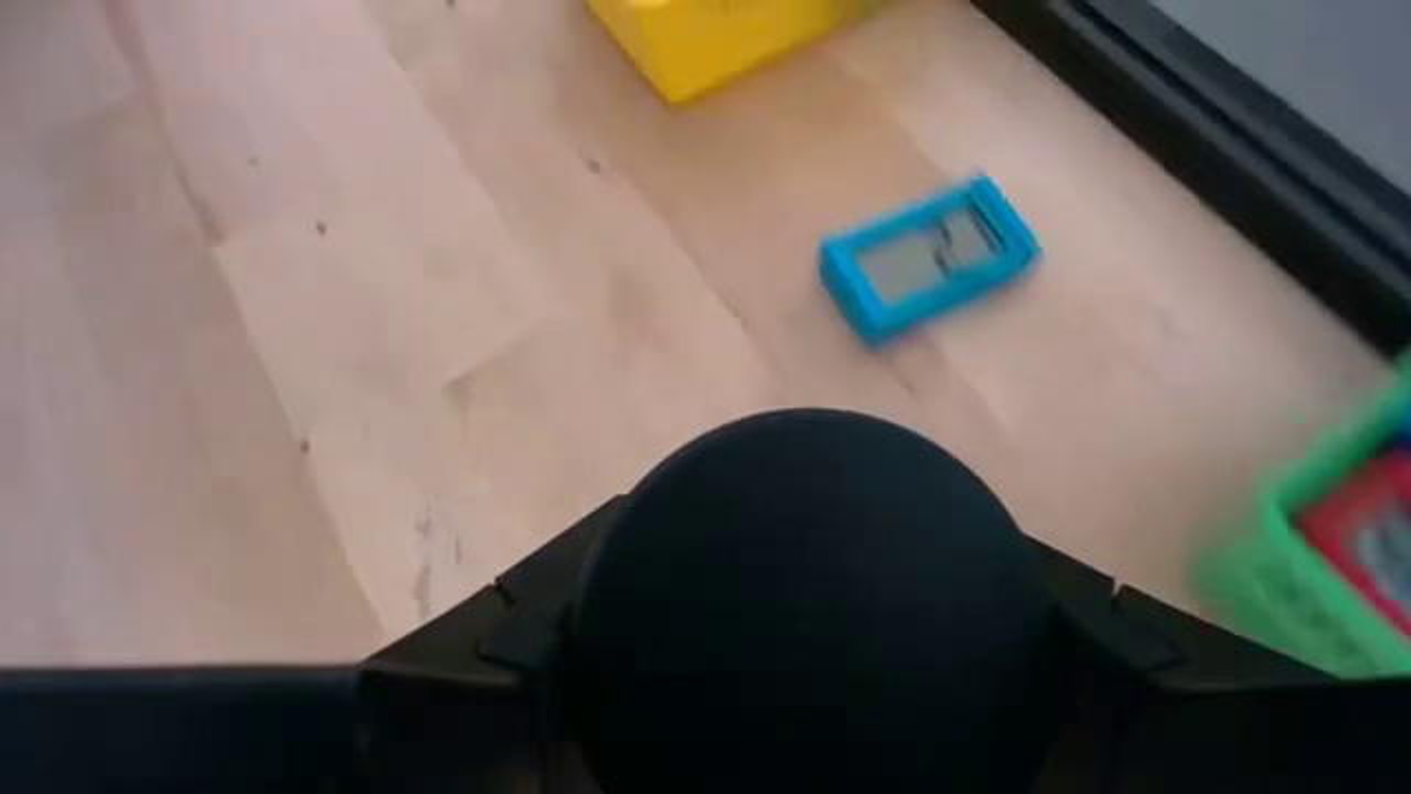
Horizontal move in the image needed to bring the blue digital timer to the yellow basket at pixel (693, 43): left.
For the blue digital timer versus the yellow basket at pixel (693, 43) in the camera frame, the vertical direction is down.
